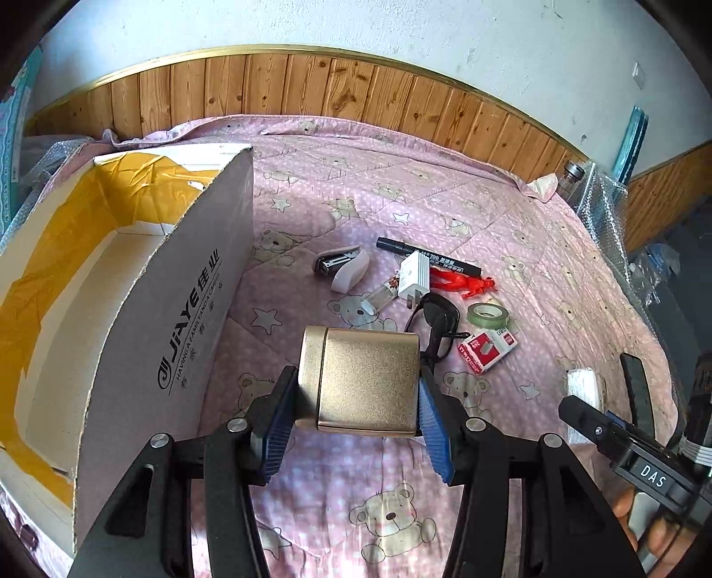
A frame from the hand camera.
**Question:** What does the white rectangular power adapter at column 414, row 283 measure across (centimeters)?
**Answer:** roughly 3.1 centimeters

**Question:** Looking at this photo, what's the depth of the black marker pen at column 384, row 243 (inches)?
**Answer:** roughly 12.9 inches

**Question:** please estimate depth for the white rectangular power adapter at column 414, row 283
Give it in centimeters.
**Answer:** roughly 26.2 centimeters

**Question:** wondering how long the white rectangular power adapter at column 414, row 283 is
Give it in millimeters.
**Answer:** roughly 58 millimeters

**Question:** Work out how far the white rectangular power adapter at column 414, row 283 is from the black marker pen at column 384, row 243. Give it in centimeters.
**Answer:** roughly 8.8 centimeters

